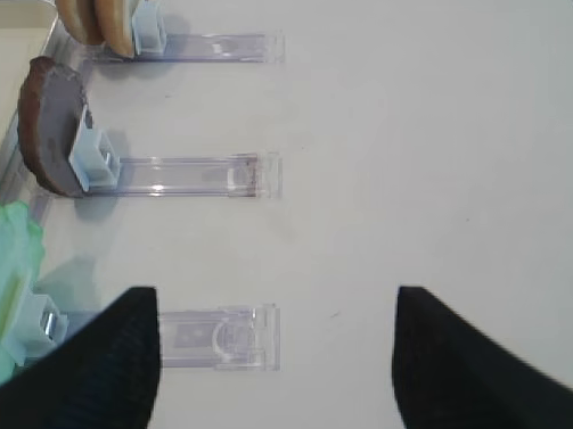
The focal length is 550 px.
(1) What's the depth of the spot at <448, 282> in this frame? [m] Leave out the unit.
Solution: 0.354
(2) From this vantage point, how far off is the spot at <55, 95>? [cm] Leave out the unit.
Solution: 34.6
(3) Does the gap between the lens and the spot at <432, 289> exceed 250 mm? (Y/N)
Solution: Y.
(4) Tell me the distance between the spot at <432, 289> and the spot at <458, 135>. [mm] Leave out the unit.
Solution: 138
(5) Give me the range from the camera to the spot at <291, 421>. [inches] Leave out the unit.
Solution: 12.1
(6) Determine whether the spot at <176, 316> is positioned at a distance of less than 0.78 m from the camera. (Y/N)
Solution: Y.
